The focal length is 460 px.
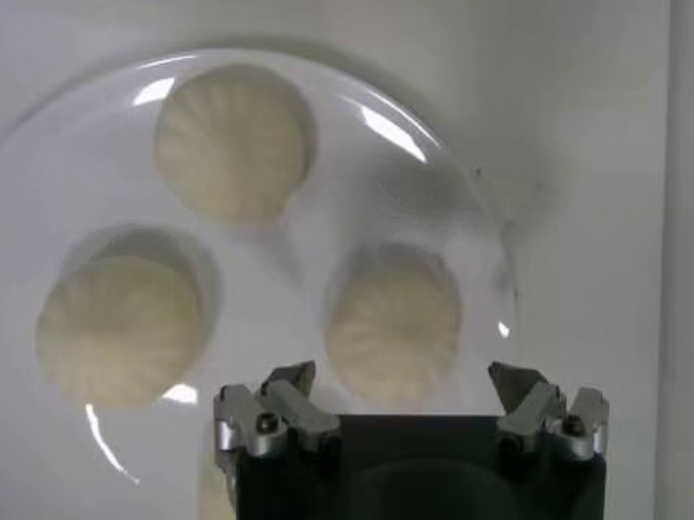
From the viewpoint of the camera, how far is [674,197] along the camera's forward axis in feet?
1.02

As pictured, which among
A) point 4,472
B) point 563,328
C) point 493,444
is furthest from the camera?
point 563,328

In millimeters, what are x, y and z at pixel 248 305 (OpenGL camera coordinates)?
(-56, -26, -272)

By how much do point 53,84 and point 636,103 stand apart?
0.37 meters

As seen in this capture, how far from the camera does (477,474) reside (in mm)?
132

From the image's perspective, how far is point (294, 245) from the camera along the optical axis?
0.900 ft

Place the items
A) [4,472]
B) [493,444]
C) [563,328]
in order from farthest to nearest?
1. [563,328]
2. [4,472]
3. [493,444]

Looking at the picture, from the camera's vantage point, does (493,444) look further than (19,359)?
No

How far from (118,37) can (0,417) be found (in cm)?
21.5

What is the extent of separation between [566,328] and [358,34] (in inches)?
9.09

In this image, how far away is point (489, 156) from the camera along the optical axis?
11.58 inches

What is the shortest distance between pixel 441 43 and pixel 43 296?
27.5 cm

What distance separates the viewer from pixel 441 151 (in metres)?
0.28

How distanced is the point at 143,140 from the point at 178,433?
0.16m

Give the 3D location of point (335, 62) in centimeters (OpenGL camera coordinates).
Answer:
(-0.6, 12.0, -28.3)

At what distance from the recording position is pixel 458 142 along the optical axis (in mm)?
292

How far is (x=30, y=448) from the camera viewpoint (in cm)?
25.7

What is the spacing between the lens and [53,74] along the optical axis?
26.6cm

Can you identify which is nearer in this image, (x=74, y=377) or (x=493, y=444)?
(x=493, y=444)

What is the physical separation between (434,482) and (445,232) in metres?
0.18

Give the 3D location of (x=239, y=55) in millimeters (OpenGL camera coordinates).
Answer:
(-61, 117, -270)

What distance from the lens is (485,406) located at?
288mm
